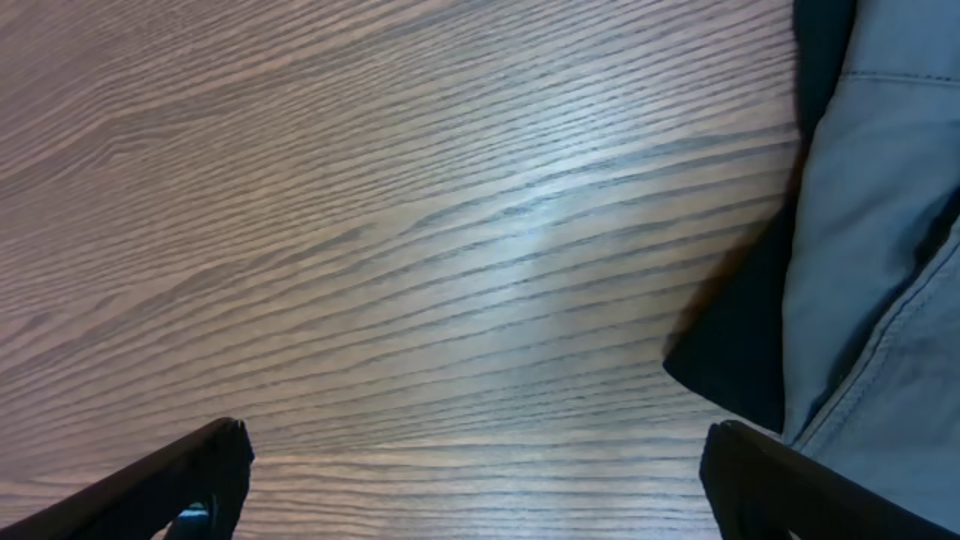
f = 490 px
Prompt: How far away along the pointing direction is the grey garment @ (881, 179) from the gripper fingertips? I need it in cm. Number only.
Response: 8.6

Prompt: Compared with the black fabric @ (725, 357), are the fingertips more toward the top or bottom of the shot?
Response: bottom

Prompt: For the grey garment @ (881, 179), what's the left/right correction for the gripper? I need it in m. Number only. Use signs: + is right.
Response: 0.133

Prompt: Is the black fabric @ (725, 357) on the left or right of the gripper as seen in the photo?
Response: right

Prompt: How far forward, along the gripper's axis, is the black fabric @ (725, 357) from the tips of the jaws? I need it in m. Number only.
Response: 0.096

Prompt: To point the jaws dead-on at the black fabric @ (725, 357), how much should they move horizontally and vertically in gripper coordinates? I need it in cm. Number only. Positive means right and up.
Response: (10.3, -4.6)

